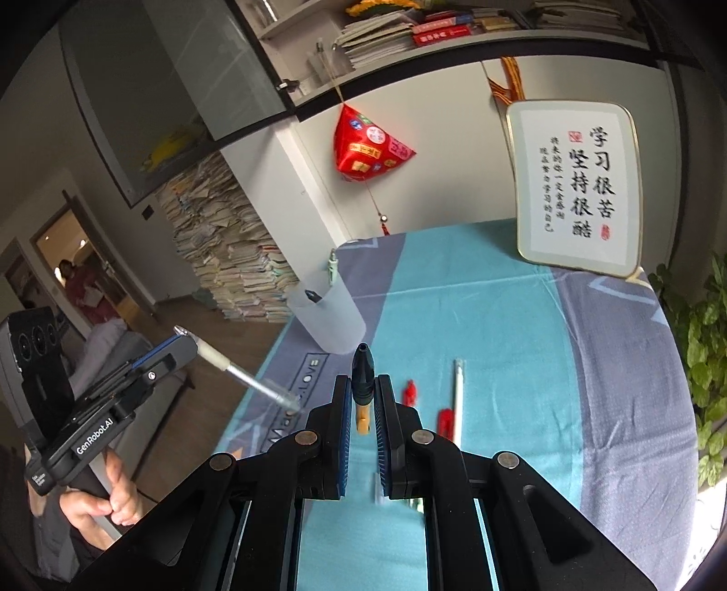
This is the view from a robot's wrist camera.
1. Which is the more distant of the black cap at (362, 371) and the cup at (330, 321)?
The cup, it's more distant.
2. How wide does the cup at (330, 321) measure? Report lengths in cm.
7.2 centimeters, roughly.
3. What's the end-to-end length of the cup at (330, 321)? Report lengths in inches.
Estimated 4.7 inches.
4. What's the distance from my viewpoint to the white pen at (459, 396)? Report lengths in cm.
About 26.0 centimeters from the camera.
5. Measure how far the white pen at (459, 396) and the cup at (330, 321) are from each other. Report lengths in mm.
I get 175 millimeters.
